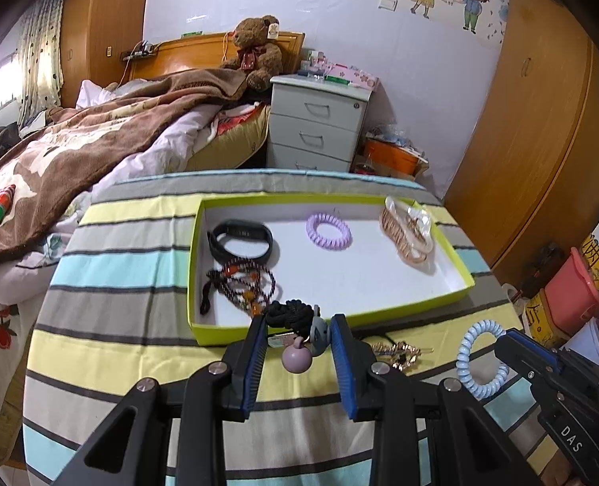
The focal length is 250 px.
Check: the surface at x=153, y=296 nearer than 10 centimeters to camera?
no

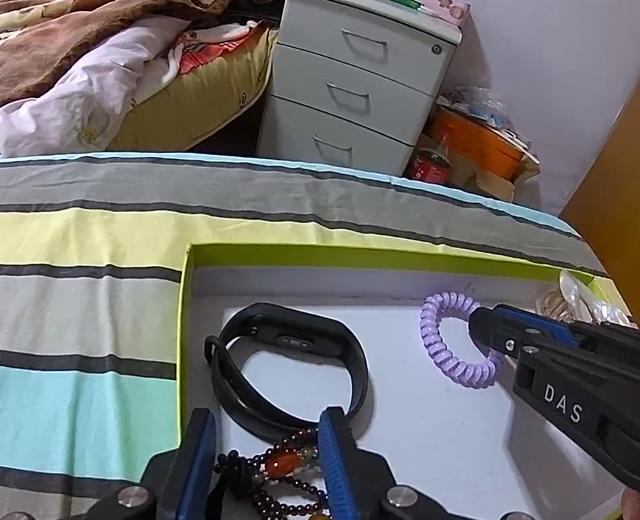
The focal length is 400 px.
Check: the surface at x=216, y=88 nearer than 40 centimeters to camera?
no

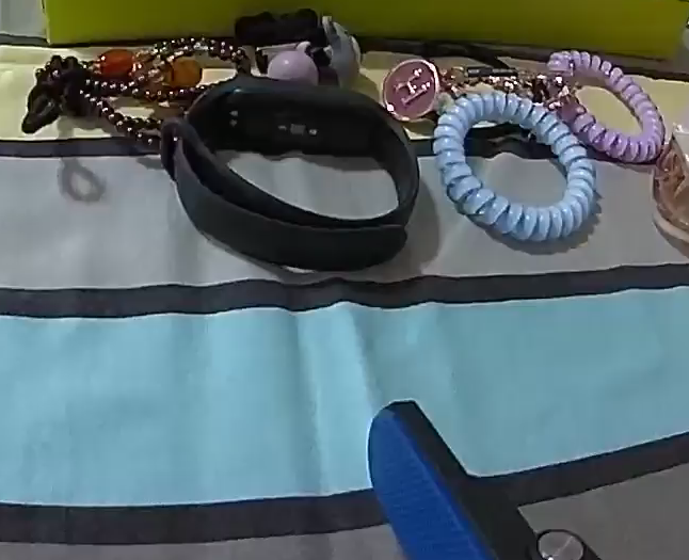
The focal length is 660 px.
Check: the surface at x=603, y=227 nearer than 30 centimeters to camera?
yes

